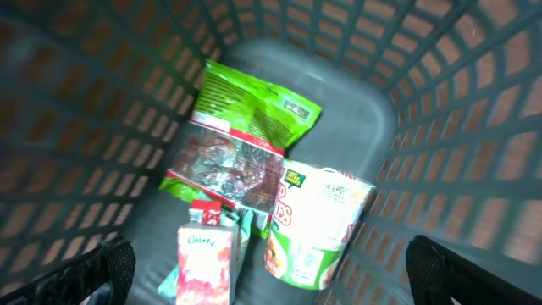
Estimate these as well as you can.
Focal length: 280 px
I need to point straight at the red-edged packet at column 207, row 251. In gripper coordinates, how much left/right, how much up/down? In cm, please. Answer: Move 5.5 centimetres left and 11.0 centimetres down.
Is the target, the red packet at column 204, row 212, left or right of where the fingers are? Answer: It's left for the red packet at column 204, row 212.
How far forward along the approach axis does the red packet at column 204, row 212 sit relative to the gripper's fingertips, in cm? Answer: Approximately 14.0 centimetres.
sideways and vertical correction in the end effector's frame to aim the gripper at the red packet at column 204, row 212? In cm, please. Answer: Shift 6.4 centimetres left and 9.4 centimetres down.
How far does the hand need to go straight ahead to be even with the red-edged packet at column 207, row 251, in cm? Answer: Estimated 10.6 centimetres.
